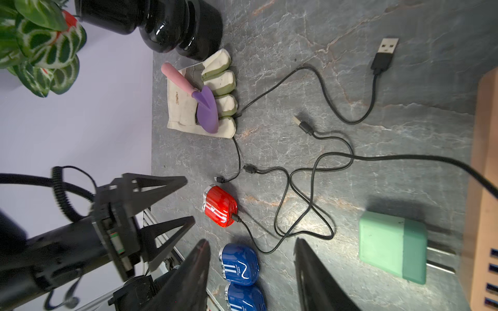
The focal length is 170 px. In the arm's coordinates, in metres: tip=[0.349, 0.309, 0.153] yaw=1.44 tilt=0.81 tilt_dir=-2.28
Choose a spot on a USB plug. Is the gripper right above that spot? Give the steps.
USB plug: pixel (385, 50)
Where the gripper would land: (332, 193)
Offset right in the picture ≈ 0.043 m
Offset up in the picture ≈ 0.135 m
Picture right, in the arm's axes = (cos(yaw), sin(yaw)) = (cos(1.44), sin(1.44)) = (0.130, 0.991)
Picture up, in the arm's axes = (-sin(yaw), cos(yaw)) = (-0.991, 0.130)
Move = offset right × picture right + offset up × picture up = 0.043 × (0.130, 0.991) + 0.135 × (-0.991, 0.130) = (-0.128, 0.060) m
Goal = tip + move = (0.349, 0.309) + (-0.128, 0.060) = (0.221, 0.369) m
Distance to move = √((-0.128)² + 0.060²) = 0.141 m
Lined up (within 0.02 m)? 0.141 ≥ 0.02, so no
